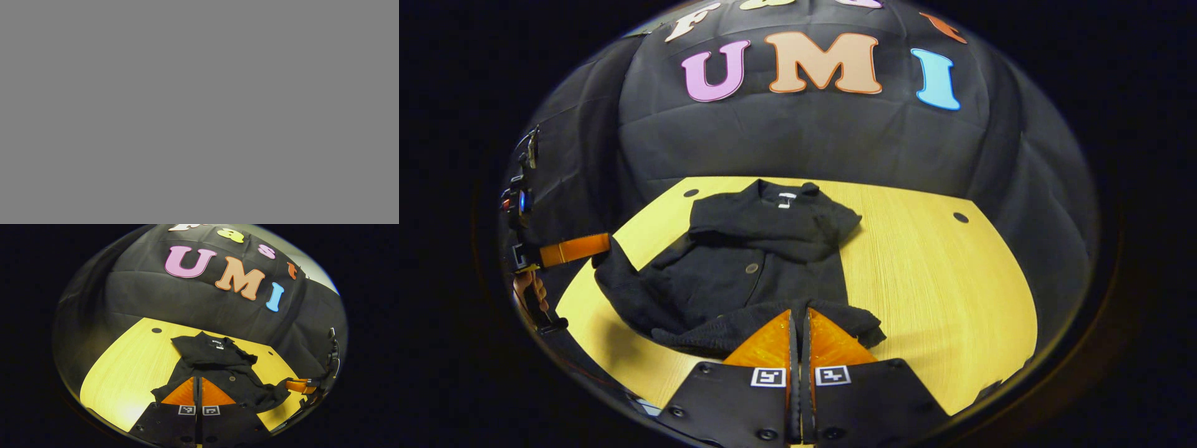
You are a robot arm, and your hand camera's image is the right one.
The camera is separated from the surface at column 791, row 359 by 0.09 m.
The camera is separated from the garment located at column 761, row 261 by 0.30 m.
The camera is separated from the table located at column 935, row 280 by 0.28 m.
The camera is separated from the surface at column 941, row 241 by 0.35 m.
The camera is separated from the surface at column 918, row 173 by 0.56 m.
The camera is separated from the surface at column 665, row 215 by 0.46 m.
The distance separating the garment located at column 761, row 261 and the table located at column 935, row 280 is roughly 0.29 m.
From the viewpoint of this photo, the surface at column 923, row 251 is 0.33 m away.
